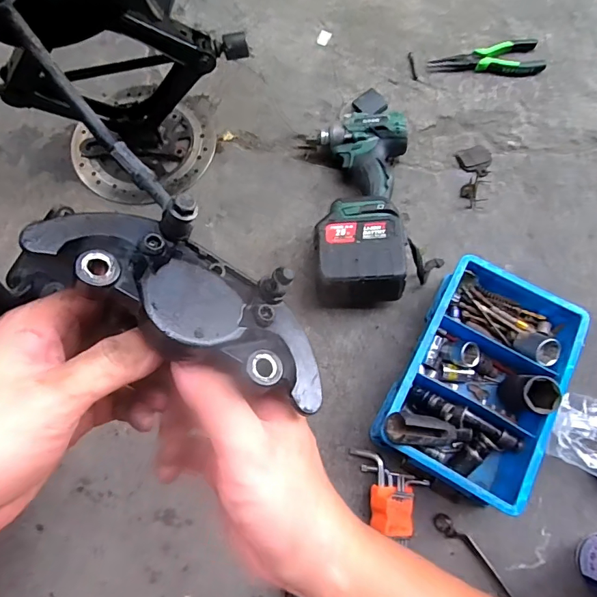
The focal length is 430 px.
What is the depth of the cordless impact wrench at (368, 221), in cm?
60.3
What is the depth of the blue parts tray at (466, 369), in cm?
53.6
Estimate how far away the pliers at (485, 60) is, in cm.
72.3
